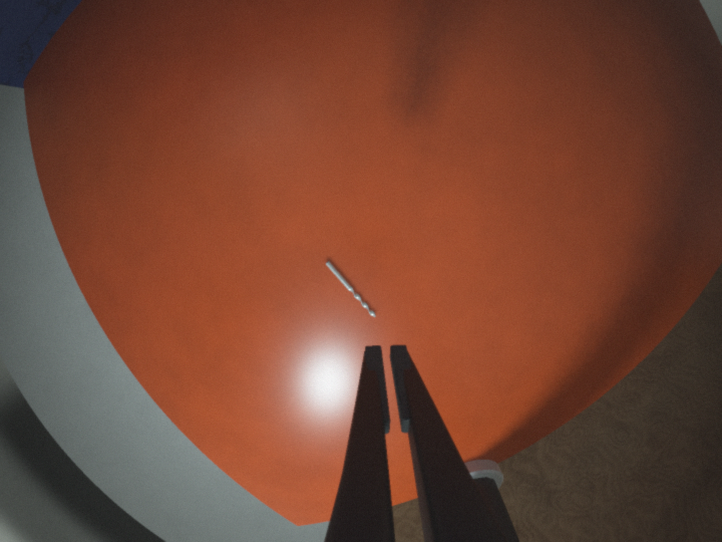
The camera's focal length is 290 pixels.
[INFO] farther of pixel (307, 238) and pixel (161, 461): Pixel (161, 461)
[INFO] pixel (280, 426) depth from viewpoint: 25.9 centimeters
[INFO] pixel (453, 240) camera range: 21.3 centimeters
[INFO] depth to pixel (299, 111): 18.8 centimeters
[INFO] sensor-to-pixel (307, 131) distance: 19.2 centimeters
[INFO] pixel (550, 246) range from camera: 21.4 centimeters
